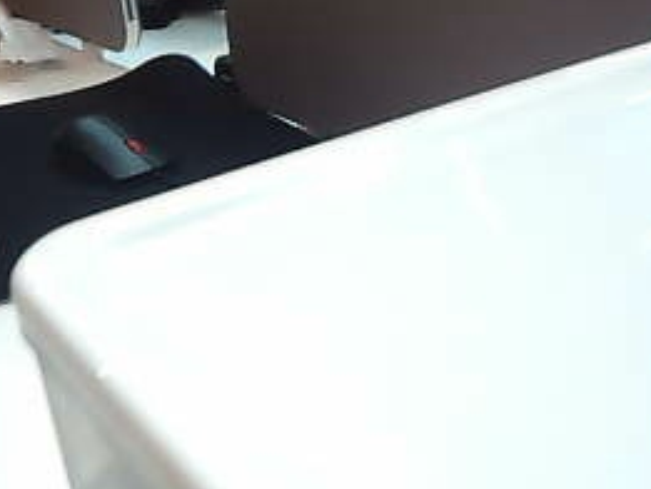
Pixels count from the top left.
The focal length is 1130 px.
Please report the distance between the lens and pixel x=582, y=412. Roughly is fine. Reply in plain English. The depth of pixel x=582, y=412 is 13 cm.
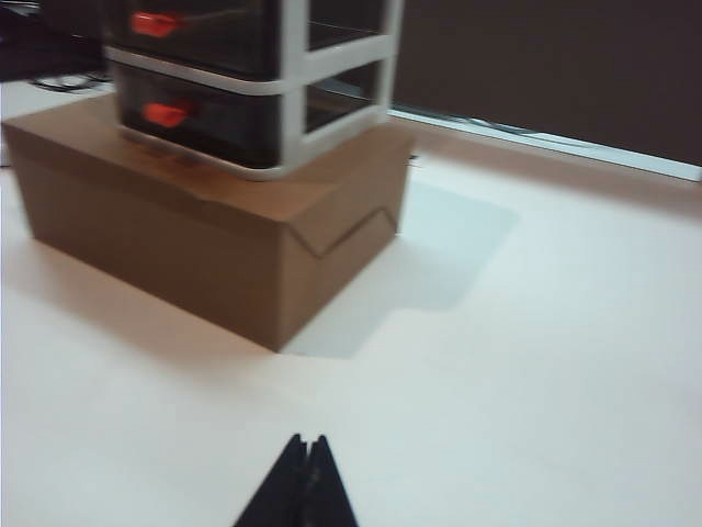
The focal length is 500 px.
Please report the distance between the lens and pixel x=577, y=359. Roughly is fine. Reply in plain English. The depth of pixel x=577, y=359 is 32 cm.
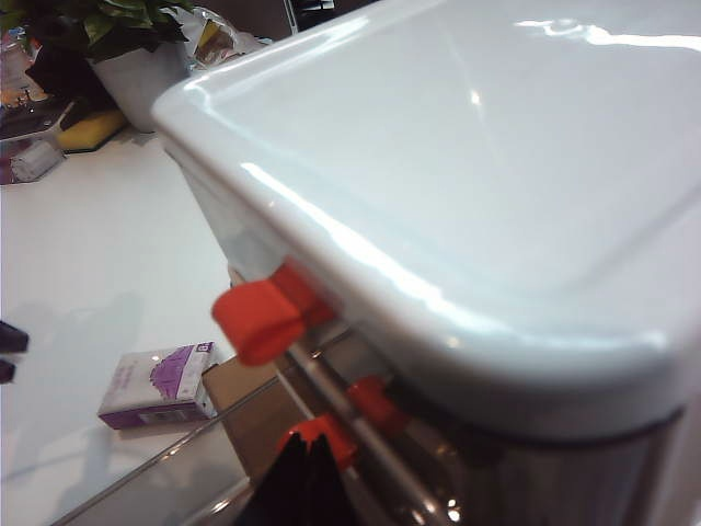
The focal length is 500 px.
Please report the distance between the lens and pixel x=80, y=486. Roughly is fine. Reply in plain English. The depth of pixel x=80, y=486 is 34 cm.
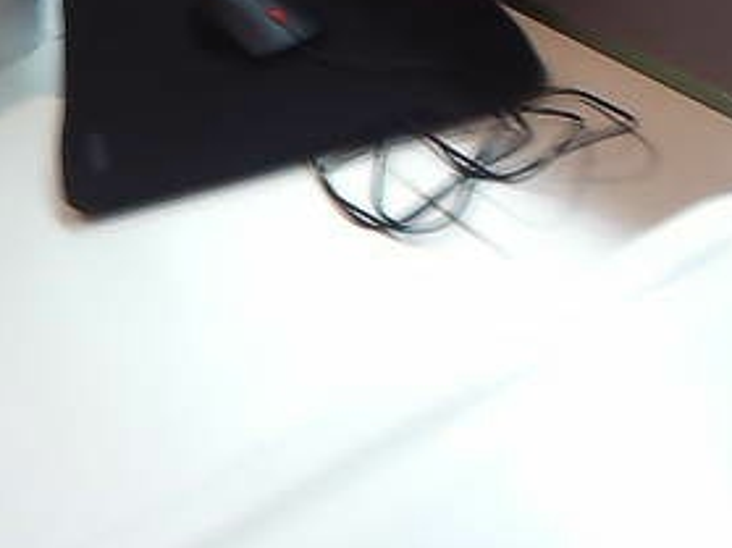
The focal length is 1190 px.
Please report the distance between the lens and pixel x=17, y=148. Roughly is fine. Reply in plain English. The depth of pixel x=17, y=148 is 79 cm.
